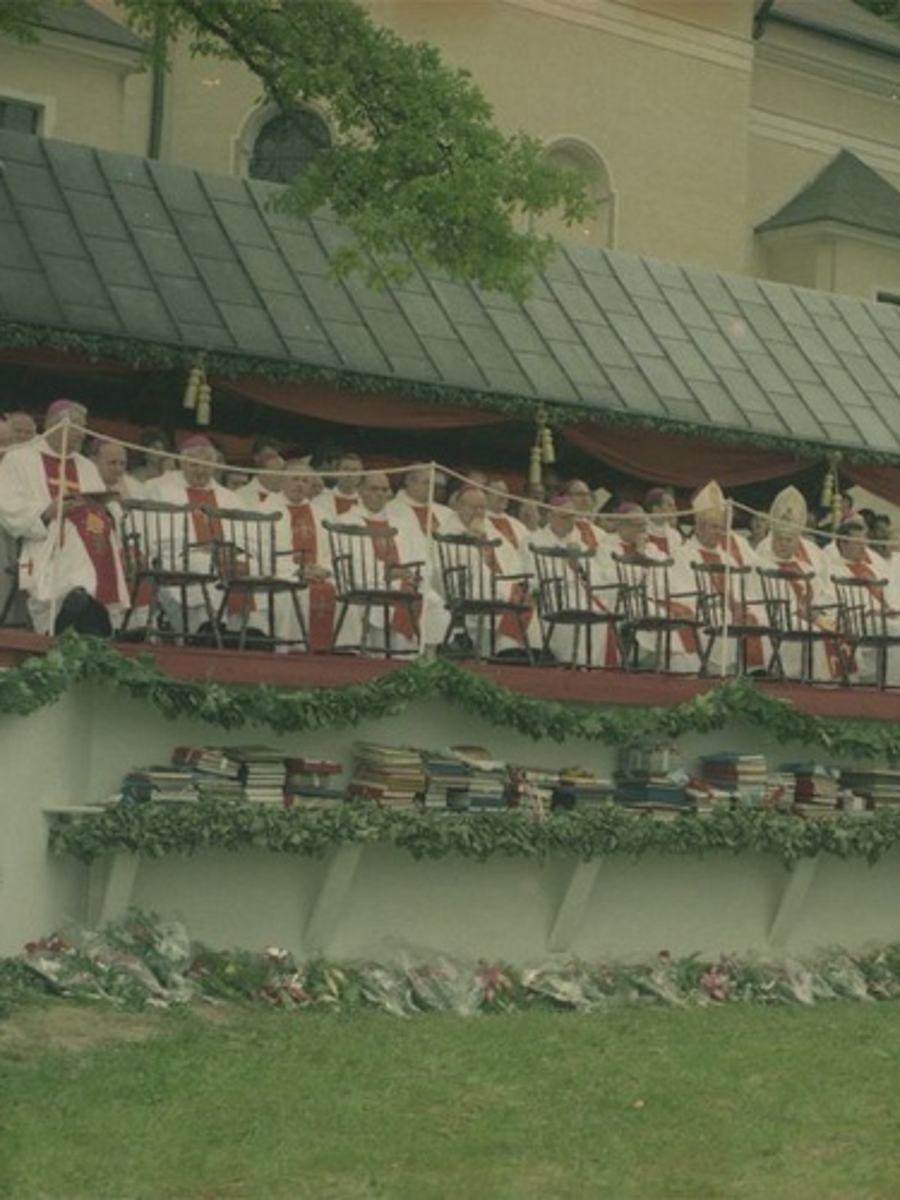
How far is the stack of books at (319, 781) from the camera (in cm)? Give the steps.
Edges: (285, 781), (343, 781)
True size ≈ 34.4 cm
Apparent size = 343 − 285 = 58 px
Focal length ≈ 2770 px
Distance = focal length × true size / apparent size = 2770 × 34.4 / 58 = 1642.9 cm
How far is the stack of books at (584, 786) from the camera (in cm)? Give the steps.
Edges: (552, 789), (615, 789)
True size ≈ 39.6 cm
Apparent size = 615 − 552 = 63 px
Distance = focal length × true size / apparent size = 2770 × 39.6 / 63 = 1741.1 cm
